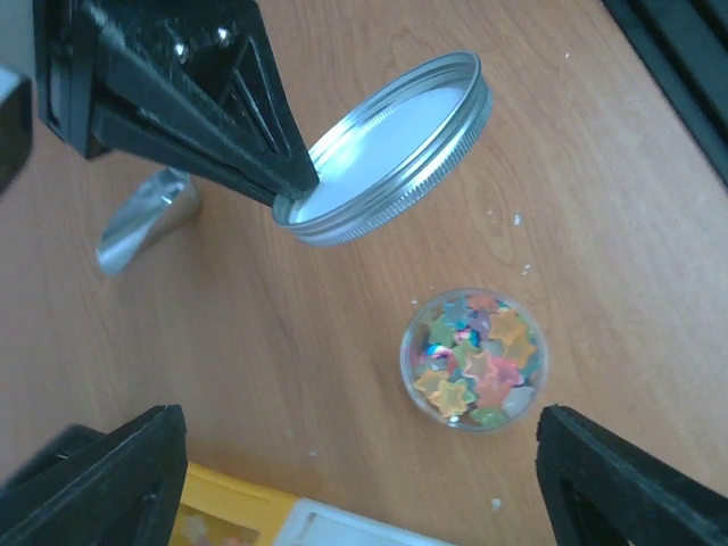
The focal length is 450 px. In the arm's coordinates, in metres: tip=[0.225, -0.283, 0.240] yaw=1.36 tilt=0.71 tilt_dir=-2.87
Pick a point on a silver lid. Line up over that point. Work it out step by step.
Silver lid: at (382, 158)
Where the gripper would land: (479, 386)
Offset right in the image ≈ -0.014 m
Offset up in the image ≈ 0.089 m
Image right, in the arm's axes = (cos(yaw), sin(yaw)) = (cos(1.36), sin(1.36)) = (0.209, 0.978)
Image up, in the arm's axes = (-sin(yaw), cos(yaw)) = (-0.978, 0.209)
Move = offset right × image right + offset up × image up = -0.014 × (0.209, 0.978) + 0.089 × (-0.978, 0.209) = (-0.090, 0.005) m
Target = tip + move = (0.225, -0.283) + (-0.090, 0.005) = (0.135, -0.278) m
Distance to move = √((-0.090)² + 0.005²) = 0.090 m
Already lined up (within 0.02 m)? 0.090 ≥ 0.02, so no
